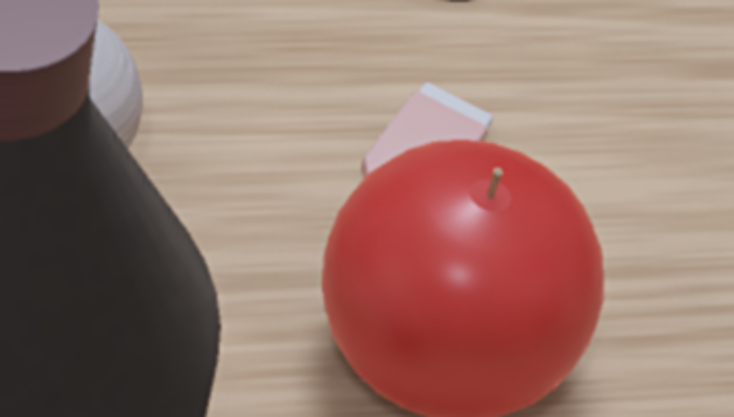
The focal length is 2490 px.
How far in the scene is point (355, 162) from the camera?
794 mm

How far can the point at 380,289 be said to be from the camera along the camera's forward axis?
0.69 metres

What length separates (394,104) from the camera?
81.4 cm

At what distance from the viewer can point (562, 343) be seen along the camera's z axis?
696 mm

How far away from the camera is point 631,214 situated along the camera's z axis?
80.1 cm
